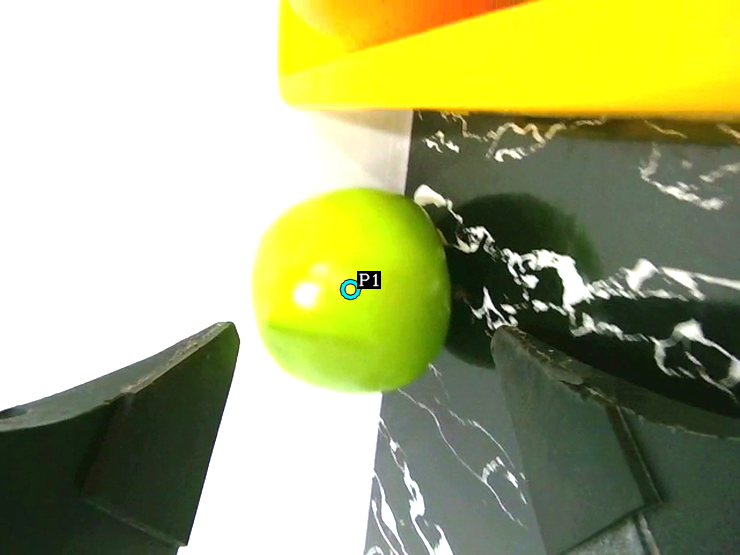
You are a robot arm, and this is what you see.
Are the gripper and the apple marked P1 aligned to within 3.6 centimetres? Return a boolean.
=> True
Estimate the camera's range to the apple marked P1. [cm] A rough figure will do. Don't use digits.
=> Fourteen centimetres.
